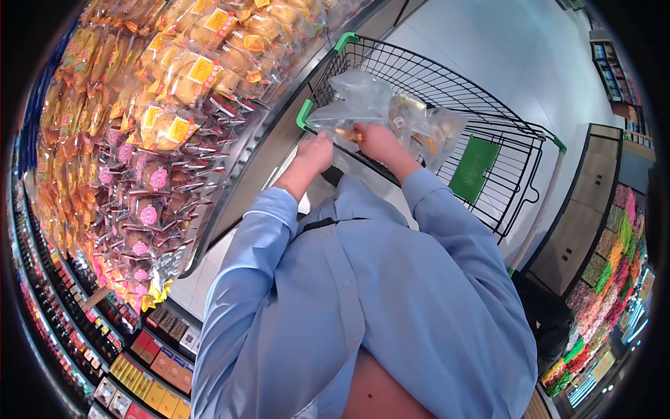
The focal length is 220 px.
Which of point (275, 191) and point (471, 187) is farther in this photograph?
point (471, 187)

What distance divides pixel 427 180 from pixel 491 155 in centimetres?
52.0

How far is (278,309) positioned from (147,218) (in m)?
0.340

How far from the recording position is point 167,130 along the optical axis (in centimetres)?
25.4

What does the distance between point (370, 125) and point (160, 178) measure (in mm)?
472

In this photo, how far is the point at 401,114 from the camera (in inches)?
28.56

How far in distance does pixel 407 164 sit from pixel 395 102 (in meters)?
0.456

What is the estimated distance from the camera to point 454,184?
0.770m

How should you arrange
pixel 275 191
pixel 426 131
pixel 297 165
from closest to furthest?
pixel 275 191
pixel 297 165
pixel 426 131

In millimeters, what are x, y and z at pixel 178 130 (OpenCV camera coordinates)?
(-256, -143, 265)

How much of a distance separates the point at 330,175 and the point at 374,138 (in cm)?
89.5

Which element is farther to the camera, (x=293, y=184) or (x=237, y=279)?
(x=293, y=184)

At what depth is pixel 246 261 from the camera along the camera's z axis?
0.952 feet

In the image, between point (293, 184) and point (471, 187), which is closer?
point (293, 184)

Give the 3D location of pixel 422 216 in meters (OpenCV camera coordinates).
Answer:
(0.170, -0.002, 0.385)

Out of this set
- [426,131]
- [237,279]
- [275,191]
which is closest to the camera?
[237,279]

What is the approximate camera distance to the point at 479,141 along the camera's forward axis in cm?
68.1

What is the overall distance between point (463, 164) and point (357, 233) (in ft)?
2.288

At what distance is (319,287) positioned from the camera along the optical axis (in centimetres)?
28.9

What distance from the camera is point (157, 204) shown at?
0.330 m

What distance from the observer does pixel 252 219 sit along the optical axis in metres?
0.343

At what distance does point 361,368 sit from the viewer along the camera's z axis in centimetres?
17.3

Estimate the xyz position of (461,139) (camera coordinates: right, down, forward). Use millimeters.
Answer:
(539, -327, 743)
